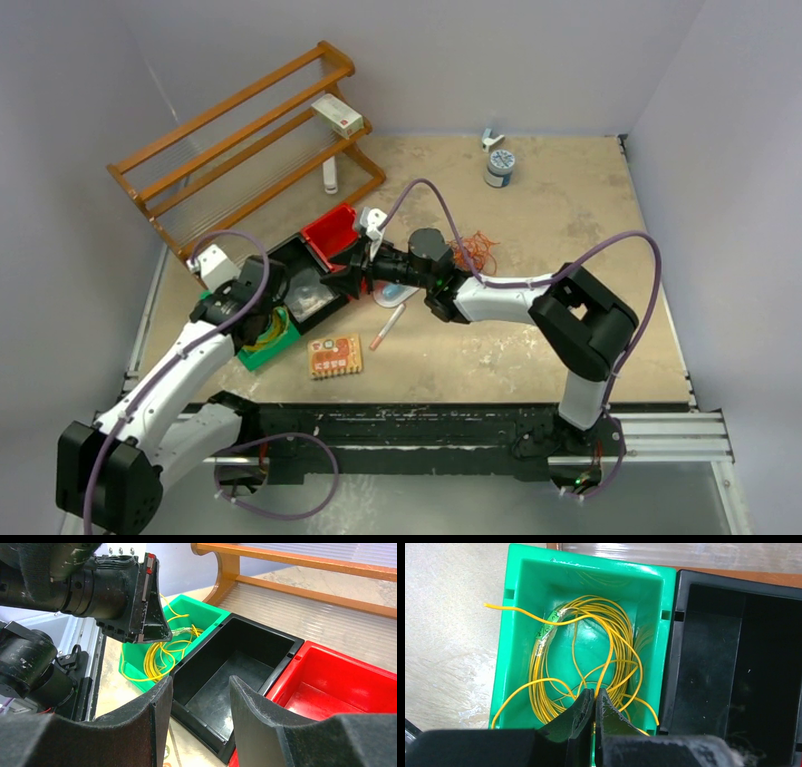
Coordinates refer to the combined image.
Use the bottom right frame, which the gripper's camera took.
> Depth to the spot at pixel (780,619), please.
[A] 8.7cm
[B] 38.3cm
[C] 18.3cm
C
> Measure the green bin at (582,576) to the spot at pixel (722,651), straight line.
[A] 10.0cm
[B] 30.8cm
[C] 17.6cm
C
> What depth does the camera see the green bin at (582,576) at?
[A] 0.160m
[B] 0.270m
A
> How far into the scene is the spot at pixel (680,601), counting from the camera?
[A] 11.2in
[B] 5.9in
B
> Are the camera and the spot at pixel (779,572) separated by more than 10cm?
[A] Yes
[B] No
A
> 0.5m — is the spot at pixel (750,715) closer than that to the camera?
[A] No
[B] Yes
B
